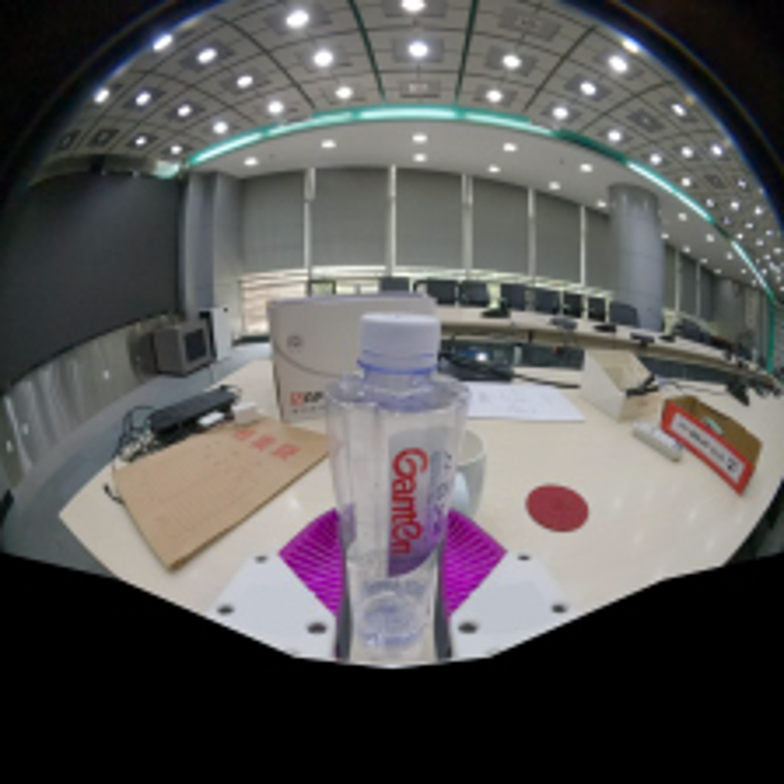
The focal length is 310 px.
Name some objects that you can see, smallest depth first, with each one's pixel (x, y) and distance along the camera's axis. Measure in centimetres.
white mug: [470, 467], 27.3 cm
brown paper envelope: [180, 498], 31.7 cm
red round coaster: [558, 509], 32.8 cm
white cardboard box: [313, 341], 51.7 cm
white open box: [607, 376], 57.6 cm
white paper sheet: [491, 400], 65.4 cm
black computer monitor: [617, 313], 286.4 cm
black computer monitor: [442, 292], 480.1 cm
black computer monitor: [512, 295], 493.4 cm
black computer monitor: [547, 299], 496.6 cm
black computer monitor: [474, 292], 497.5 cm
black computer monitor: [572, 302], 520.1 cm
black computer monitor: [596, 306], 531.4 cm

